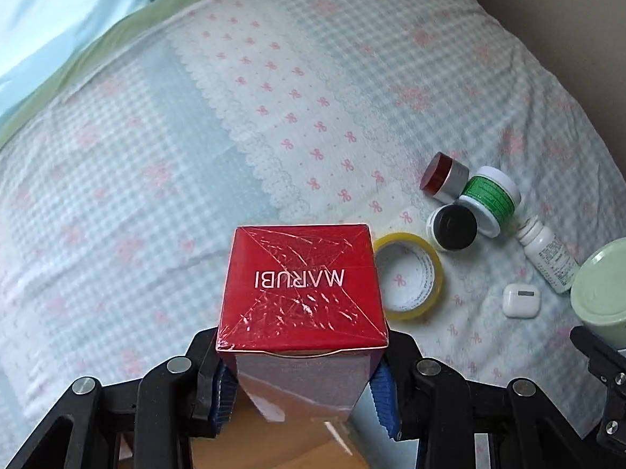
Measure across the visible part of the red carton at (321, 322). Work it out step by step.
Real size ~ 4.1 cm
Endpoints: (219, 324), (385, 321)
Apparent size = sqrt((385 - 219)**2 + (324 - 321)**2) = 166 px
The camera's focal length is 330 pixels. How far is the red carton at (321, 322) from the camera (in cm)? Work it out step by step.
Distance = focal length * real size / apparent size = 330 * 4.1 / 166 = 8.2 cm
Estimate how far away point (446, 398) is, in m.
0.06
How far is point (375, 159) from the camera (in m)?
0.40
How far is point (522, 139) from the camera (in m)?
0.38
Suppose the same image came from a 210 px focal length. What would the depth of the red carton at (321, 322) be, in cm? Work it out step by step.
Distance = focal length * real size / apparent size = 210 * 4.1 / 166 = 5.2 cm
